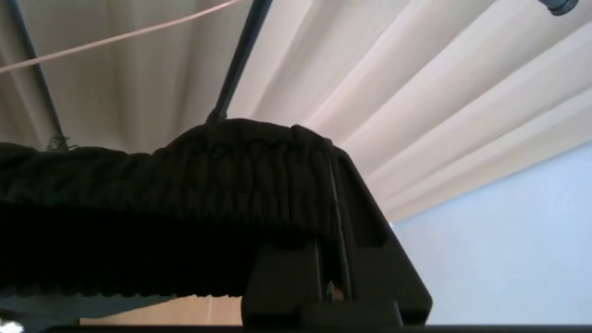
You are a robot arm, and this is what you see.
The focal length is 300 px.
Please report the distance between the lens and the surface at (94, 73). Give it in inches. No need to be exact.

28 in or so.

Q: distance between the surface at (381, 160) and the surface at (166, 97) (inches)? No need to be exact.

It's about 28 in.

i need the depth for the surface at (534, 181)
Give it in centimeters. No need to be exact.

Approximately 97 cm.

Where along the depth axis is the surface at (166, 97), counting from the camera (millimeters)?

Roughly 795 mm from the viewpoint.

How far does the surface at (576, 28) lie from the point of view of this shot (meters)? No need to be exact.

Somewhere near 0.54 m.

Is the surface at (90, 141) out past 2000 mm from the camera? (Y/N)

N

